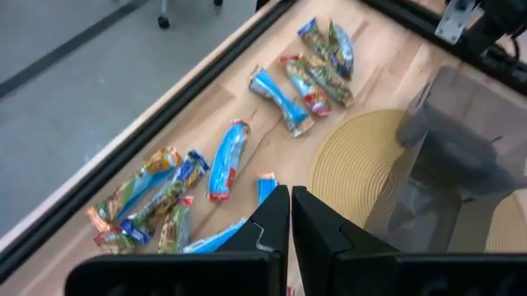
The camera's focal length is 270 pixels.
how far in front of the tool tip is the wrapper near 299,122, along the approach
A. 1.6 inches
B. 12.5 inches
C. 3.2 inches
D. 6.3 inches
B
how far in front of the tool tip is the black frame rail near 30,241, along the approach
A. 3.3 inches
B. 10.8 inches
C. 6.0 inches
C
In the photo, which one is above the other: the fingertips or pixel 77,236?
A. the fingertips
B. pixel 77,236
A
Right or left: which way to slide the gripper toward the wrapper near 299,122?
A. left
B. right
B
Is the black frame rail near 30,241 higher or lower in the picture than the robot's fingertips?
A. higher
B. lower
B
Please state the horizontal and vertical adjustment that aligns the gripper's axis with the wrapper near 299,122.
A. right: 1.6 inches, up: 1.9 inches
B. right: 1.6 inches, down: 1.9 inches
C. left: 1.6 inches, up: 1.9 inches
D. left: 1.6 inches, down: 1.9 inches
B
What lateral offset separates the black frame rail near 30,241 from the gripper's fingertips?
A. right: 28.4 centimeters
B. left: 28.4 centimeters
B
